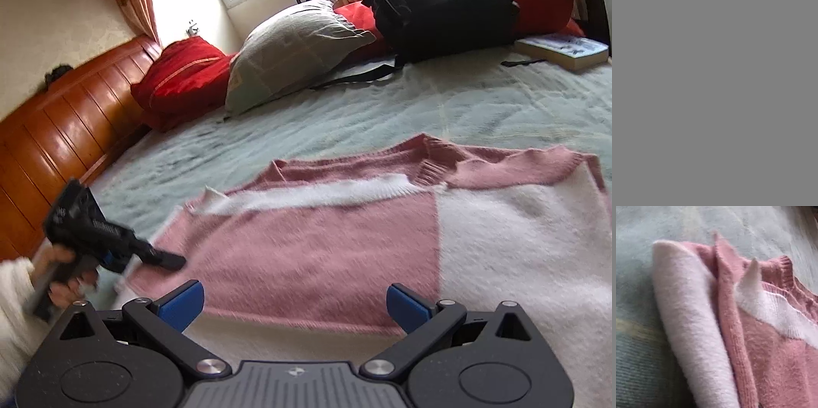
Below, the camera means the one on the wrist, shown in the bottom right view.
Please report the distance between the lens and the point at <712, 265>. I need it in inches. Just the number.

5.1

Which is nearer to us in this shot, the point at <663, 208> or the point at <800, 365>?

point at <663, 208>

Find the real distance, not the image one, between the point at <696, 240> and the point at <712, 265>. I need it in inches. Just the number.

1.9

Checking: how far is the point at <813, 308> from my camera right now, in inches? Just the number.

12.8

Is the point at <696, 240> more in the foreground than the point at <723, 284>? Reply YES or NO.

NO

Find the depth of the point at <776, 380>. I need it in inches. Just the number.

6.3

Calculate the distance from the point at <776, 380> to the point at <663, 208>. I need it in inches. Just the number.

5.5

